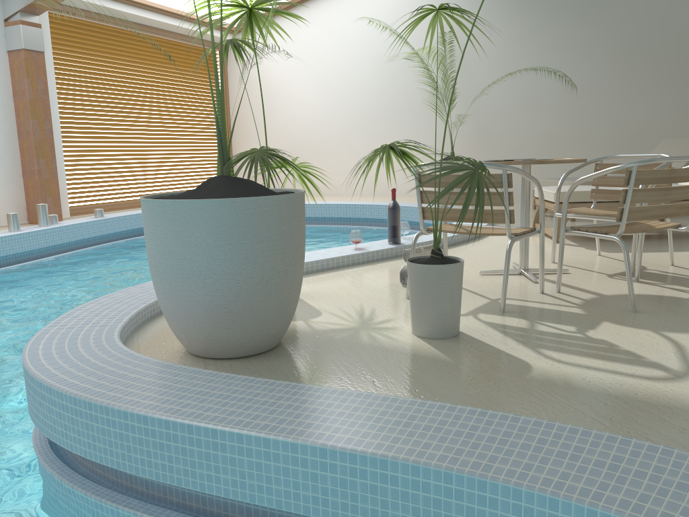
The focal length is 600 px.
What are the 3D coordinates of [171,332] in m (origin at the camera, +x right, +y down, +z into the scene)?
(-0.80, 0.34, 2.76)

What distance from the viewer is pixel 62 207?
8.37m

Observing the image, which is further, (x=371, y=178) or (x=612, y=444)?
(x=371, y=178)

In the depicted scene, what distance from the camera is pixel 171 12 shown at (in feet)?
32.8

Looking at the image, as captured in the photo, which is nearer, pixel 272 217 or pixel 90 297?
pixel 272 217

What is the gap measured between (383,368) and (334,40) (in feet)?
32.0

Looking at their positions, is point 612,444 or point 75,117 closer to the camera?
point 612,444

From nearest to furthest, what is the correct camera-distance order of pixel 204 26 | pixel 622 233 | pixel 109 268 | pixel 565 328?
pixel 565 328
pixel 622 233
pixel 109 268
pixel 204 26

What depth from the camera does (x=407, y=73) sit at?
10448mm

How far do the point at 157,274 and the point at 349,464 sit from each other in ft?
3.91

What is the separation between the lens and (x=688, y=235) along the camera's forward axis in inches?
205

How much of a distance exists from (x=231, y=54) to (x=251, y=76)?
658 mm

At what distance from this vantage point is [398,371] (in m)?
2.18

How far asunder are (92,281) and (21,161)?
3486 mm

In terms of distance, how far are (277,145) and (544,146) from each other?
5.04m

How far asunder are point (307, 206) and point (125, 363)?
6943 mm

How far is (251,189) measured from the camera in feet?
7.62

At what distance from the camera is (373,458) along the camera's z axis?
1.43 meters

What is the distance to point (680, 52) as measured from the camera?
8.67 m

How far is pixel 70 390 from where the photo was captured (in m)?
1.88

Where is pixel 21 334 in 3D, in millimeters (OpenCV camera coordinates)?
(-2005, 475, 3708)

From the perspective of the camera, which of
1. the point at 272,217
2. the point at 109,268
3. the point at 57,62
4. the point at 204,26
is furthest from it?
the point at 204,26

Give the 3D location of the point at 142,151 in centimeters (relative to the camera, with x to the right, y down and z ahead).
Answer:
(-351, -187, 1038)
